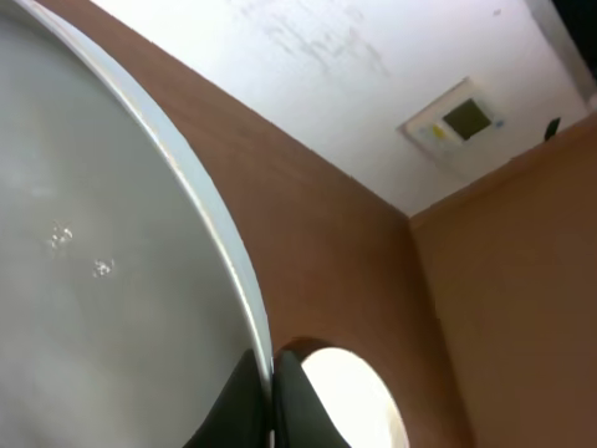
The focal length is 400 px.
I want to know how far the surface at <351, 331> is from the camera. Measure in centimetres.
The camera is separated from the surface at <351, 331> by 56 cm.

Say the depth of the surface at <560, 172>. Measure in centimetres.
The camera sees the surface at <560, 172> at a depth of 74 cm.

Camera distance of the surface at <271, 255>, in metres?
The surface at <271, 255> is at a depth of 0.51 m.

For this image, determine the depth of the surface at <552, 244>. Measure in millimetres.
From the viewpoint of this photo, the surface at <552, 244> is 706 mm away.

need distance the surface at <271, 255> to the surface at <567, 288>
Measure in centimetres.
The surface at <271, 255> and the surface at <567, 288> are 49 cm apart.

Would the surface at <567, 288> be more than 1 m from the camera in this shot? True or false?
False

